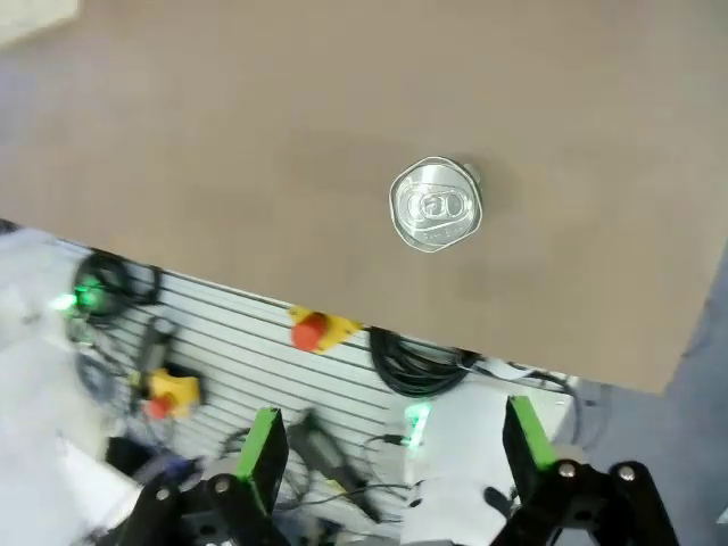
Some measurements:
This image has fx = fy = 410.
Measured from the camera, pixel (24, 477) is 86.9 centimeters away.
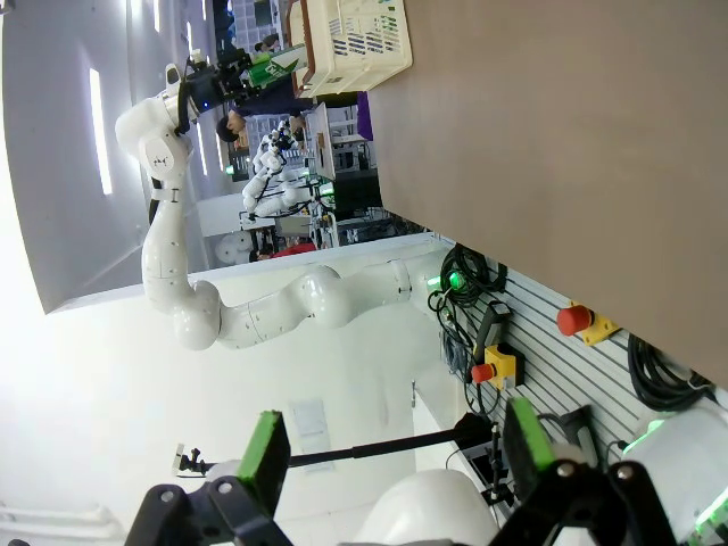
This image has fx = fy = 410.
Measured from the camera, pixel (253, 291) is 153.9 centimeters away.
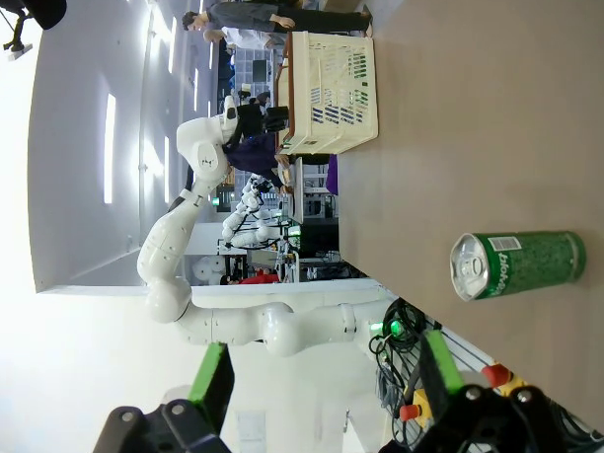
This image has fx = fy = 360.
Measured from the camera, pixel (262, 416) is 137.0 centimeters away.
